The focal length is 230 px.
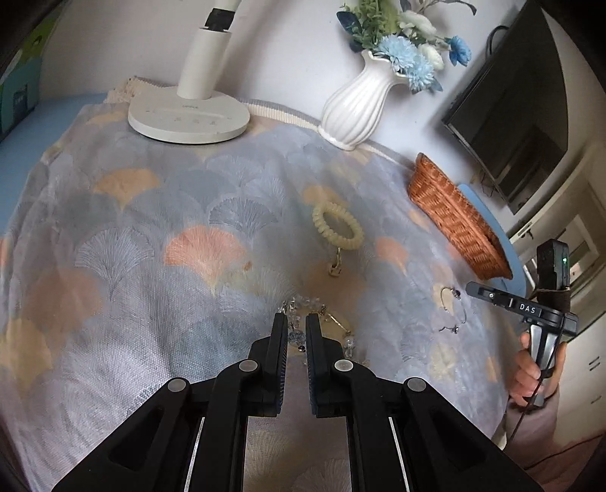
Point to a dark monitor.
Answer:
(511,110)

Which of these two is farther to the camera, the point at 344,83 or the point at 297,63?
the point at 344,83

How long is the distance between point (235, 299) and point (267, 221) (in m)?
0.075

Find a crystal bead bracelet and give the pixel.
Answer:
(297, 337)

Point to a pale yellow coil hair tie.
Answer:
(337, 226)

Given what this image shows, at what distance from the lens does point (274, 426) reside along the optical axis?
0.100 m

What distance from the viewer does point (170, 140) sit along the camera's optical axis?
7.21 inches

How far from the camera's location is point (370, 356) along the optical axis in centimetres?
15.2

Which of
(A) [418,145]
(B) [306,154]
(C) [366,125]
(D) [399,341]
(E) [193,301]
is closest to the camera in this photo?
(E) [193,301]

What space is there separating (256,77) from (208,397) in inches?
16.58

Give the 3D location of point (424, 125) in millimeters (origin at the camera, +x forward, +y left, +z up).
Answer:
(444, -311, 328)

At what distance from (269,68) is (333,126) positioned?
0.152 meters

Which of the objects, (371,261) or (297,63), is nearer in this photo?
(371,261)

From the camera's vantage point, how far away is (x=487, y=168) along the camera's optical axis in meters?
0.462

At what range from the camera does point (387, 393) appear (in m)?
0.067

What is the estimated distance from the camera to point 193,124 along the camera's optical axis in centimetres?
19.6

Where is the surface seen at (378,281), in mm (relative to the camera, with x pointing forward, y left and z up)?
(203, -73, -21)

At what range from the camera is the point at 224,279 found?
0.455ft

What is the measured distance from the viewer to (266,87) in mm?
318

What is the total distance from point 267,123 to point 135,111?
18.4 centimetres
